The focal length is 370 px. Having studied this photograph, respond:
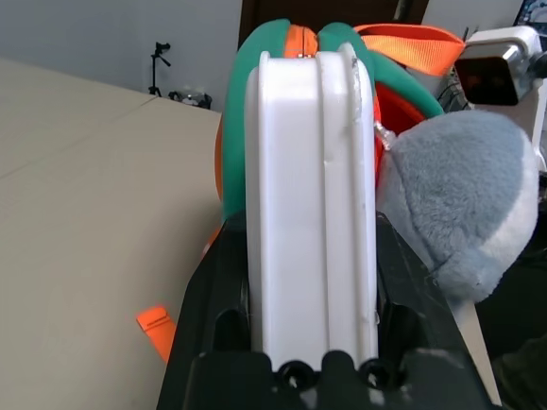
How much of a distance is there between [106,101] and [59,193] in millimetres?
330

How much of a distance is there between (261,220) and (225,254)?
1.7 cm

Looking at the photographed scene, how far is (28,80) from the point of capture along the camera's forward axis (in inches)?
28.12

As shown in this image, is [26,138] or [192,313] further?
[26,138]

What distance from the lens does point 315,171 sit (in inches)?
3.23

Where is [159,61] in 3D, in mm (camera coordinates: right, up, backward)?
(-757, 952, -2470)

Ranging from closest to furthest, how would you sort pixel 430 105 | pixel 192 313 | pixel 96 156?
1. pixel 192 313
2. pixel 430 105
3. pixel 96 156

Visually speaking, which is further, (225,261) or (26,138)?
(26,138)

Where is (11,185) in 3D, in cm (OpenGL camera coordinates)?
(-30.2, 2.2, -42.8)

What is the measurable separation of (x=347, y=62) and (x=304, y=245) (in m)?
0.04

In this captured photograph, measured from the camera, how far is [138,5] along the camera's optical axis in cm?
225.8

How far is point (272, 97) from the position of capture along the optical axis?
0.08 meters

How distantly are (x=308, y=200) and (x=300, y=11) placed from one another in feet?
7.83

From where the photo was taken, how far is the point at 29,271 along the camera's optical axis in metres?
0.33

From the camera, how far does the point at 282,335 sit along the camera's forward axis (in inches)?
3.18

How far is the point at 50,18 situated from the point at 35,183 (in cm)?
162.0

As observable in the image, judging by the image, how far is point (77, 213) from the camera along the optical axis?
0.41 metres

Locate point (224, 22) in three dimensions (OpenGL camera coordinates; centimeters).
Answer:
(-30.1, 112.9, -228.8)

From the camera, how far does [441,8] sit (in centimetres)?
191.3

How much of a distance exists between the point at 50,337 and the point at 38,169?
0.873ft

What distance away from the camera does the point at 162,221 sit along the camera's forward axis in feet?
1.42

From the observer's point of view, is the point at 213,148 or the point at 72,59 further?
the point at 72,59

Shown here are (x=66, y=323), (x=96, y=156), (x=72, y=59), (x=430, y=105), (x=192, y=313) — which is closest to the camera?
(x=192, y=313)
